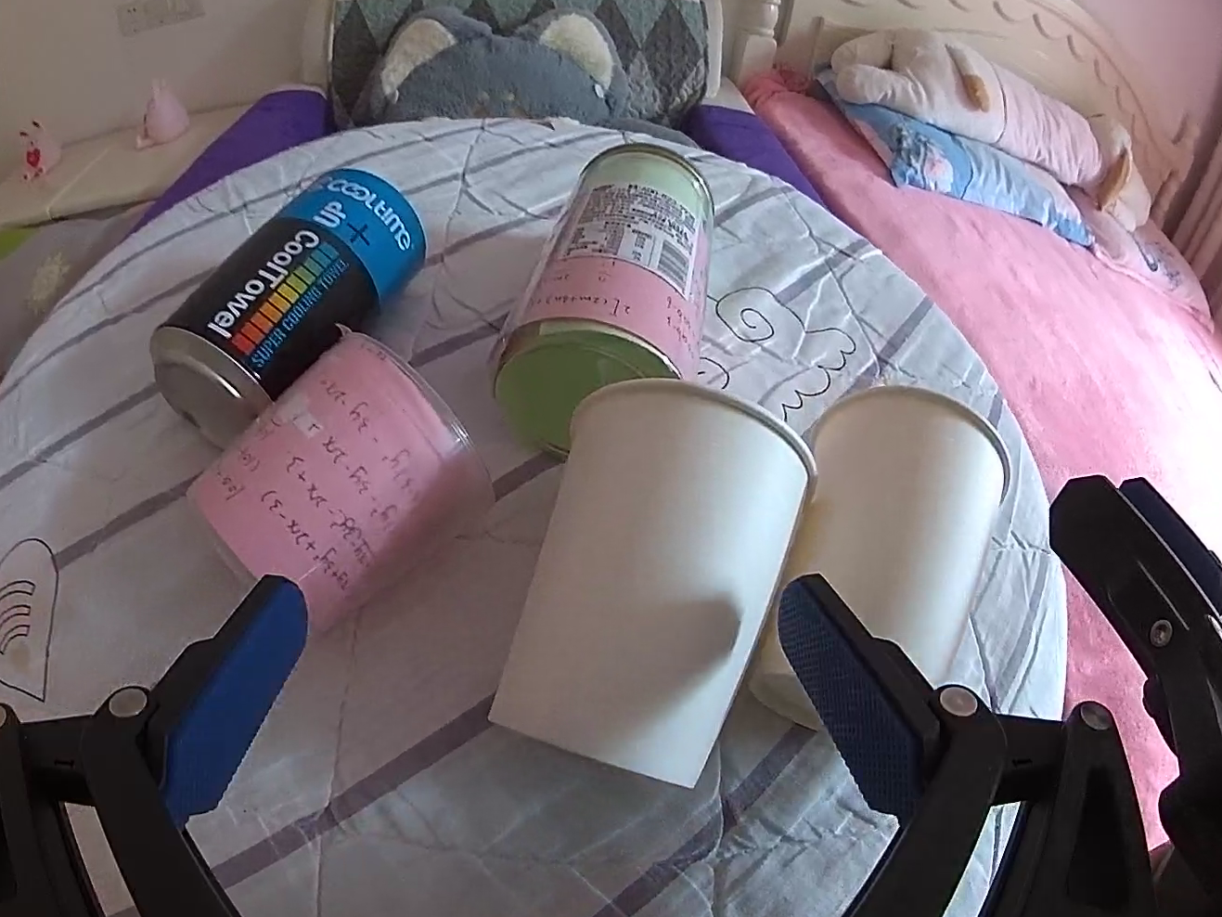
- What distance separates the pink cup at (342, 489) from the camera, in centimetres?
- 13.6 cm
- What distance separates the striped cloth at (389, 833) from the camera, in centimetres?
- 12.0 cm
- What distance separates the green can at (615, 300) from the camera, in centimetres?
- 16.6 cm
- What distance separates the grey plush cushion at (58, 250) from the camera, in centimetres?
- 75.3 cm
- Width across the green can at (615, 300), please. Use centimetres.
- 6.0 cm
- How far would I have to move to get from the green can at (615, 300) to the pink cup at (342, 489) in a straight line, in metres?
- 0.094 m
